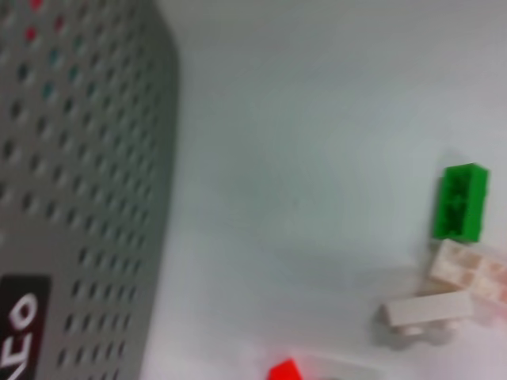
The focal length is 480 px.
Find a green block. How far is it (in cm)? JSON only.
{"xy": [459, 202], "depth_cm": 20.0}
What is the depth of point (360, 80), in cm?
22.8
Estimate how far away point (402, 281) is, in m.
0.20
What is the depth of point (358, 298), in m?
0.21
